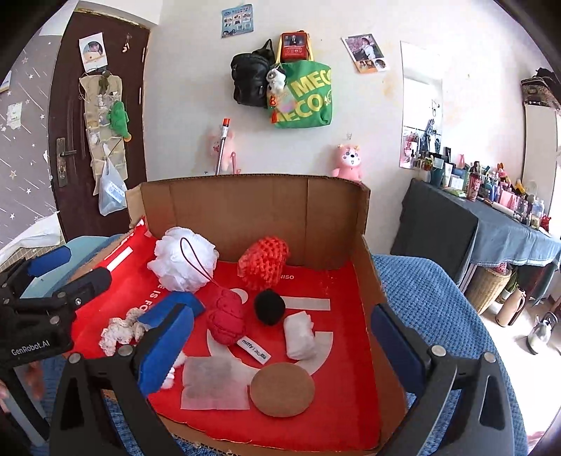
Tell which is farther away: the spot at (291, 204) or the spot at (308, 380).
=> The spot at (291, 204)
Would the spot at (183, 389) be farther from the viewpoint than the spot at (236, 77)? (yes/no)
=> No
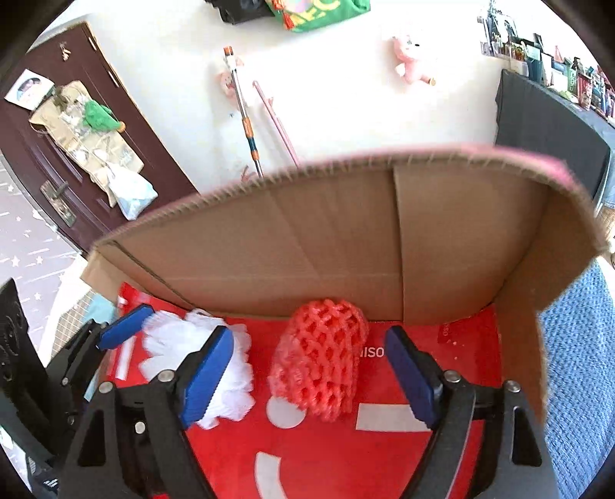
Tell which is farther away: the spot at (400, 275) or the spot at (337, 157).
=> The spot at (400, 275)
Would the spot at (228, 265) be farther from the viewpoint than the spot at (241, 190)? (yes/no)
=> Yes
